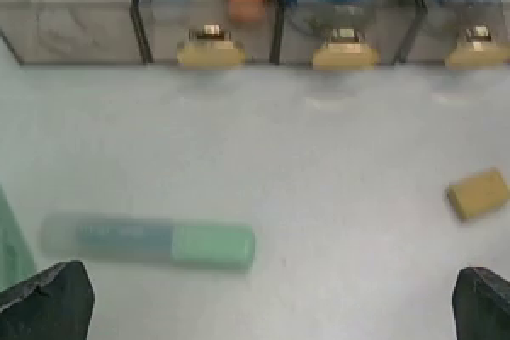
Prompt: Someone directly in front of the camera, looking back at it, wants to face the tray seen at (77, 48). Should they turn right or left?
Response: Right

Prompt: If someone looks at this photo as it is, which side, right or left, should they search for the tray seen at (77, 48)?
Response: Left

